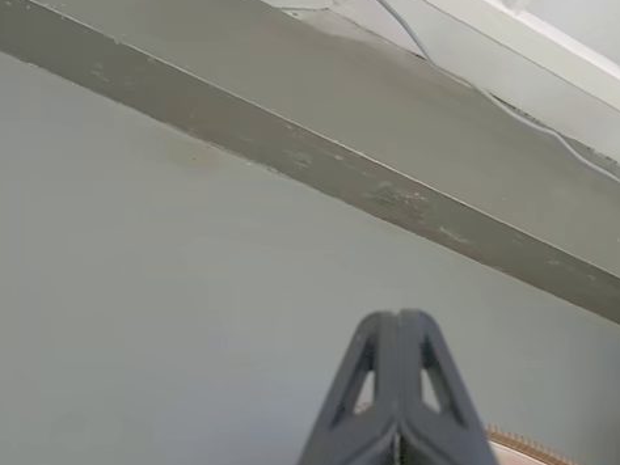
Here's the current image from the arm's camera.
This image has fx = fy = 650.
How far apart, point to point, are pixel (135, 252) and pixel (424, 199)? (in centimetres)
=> 35.0 centimetres
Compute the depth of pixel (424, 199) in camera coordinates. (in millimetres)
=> 798 millimetres
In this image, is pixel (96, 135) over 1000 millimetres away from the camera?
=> no
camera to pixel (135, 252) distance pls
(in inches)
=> 25.5 inches
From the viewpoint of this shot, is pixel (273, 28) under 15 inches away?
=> no
